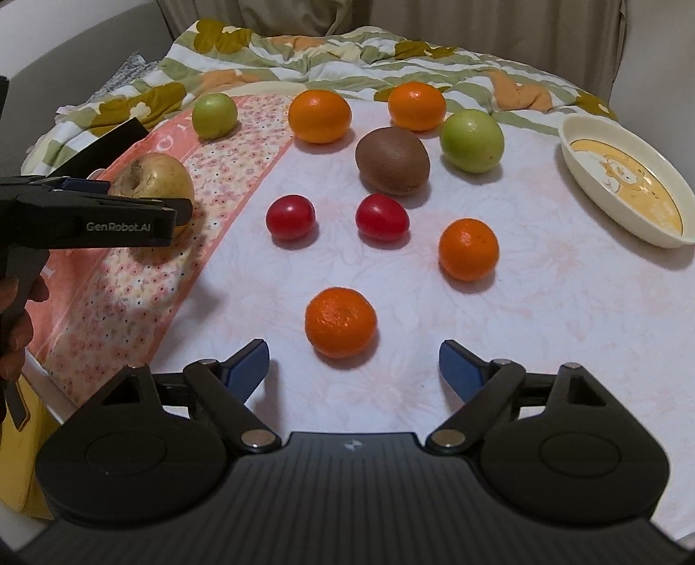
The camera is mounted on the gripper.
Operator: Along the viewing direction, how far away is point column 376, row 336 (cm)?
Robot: about 17.4 cm
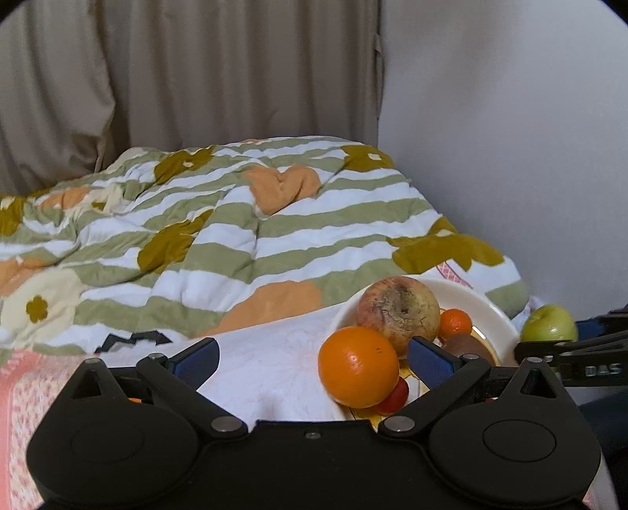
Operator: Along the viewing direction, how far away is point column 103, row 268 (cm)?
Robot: about 54.7 cm
